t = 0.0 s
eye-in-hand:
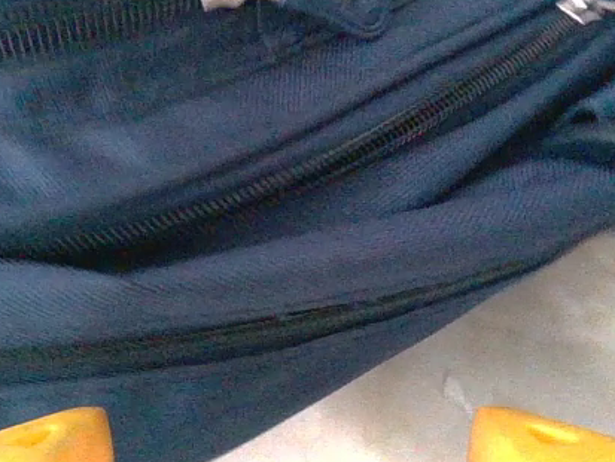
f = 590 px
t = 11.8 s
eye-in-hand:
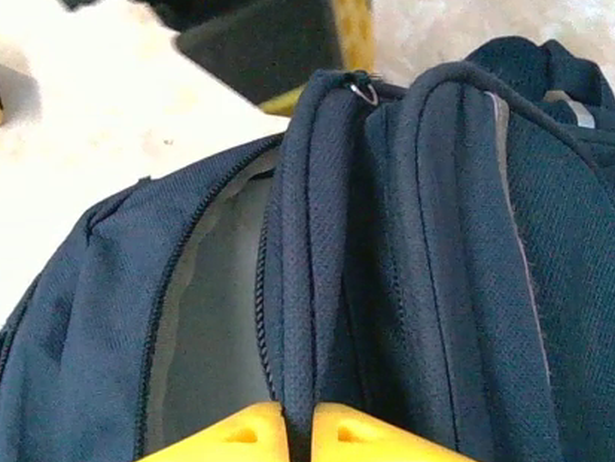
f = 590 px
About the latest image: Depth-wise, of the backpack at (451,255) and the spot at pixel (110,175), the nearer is the backpack at (451,255).
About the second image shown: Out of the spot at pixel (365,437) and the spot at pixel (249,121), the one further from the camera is the spot at pixel (249,121).
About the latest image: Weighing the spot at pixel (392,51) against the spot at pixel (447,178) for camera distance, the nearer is the spot at pixel (447,178).
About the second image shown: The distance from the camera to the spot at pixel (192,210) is 17.6 centimeters.
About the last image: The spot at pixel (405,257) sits 12.0 centimeters from the camera.
